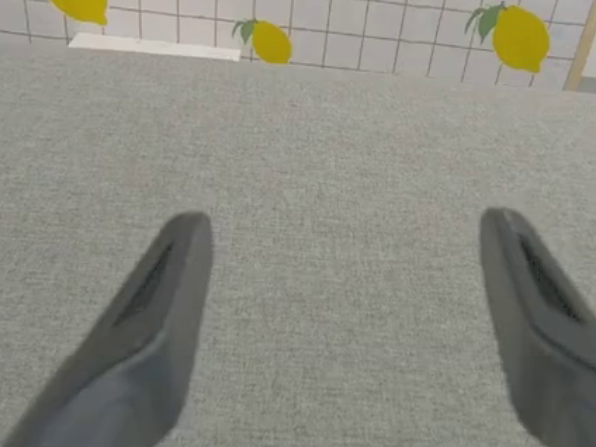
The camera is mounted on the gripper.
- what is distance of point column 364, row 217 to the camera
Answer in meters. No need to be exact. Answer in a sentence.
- From where the picture was taken, point column 364, row 217 is about 0.28 meters away.
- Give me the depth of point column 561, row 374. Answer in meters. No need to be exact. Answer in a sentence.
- Point column 561, row 374 lies at roughly 0.08 meters from the camera.
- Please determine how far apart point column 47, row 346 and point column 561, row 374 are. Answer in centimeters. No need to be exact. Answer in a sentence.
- distance from point column 47, row 346 to point column 561, row 374 is roughly 18 centimeters
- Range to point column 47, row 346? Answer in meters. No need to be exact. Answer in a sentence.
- From the lens, point column 47, row 346 is about 0.22 meters away.
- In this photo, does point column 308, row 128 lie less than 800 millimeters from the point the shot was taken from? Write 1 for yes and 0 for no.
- 1
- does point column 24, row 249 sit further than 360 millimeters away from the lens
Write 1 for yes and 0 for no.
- 0
